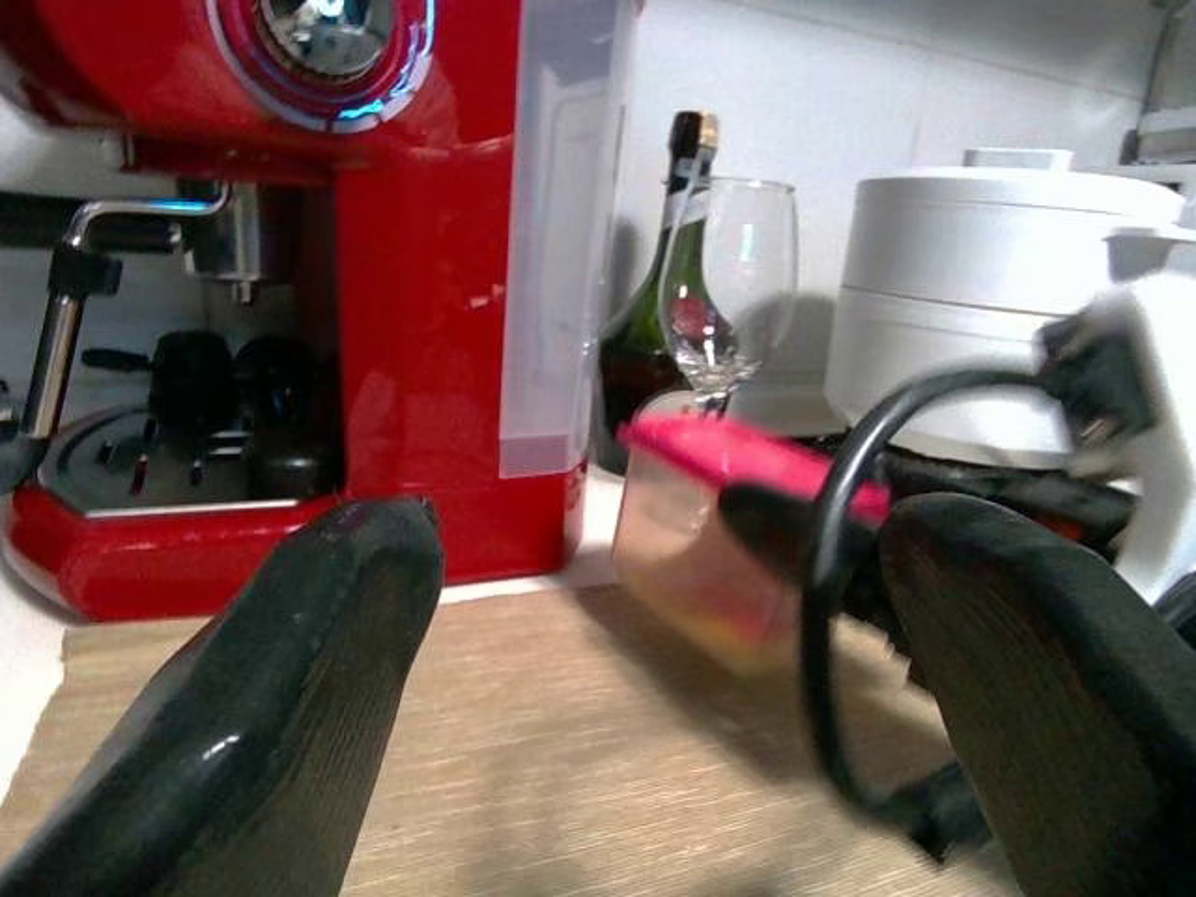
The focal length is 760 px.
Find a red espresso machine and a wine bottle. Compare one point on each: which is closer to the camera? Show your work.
Red espresso machine: at (430, 141), depth ~ 28.0 cm
Wine bottle: at (638, 369), depth ~ 48.2 cm
Depths: 28.0 < 48.2
Closer: red espresso machine
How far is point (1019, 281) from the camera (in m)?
0.42
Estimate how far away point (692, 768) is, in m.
0.23
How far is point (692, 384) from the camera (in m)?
0.45
